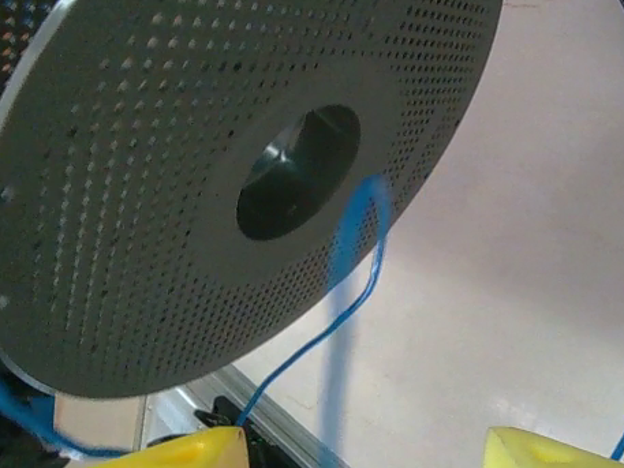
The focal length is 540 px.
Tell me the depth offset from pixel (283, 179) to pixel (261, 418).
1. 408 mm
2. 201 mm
1
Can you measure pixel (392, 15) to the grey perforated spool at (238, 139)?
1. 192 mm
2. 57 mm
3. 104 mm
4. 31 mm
2
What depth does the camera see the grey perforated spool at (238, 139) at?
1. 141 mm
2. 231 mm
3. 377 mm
1
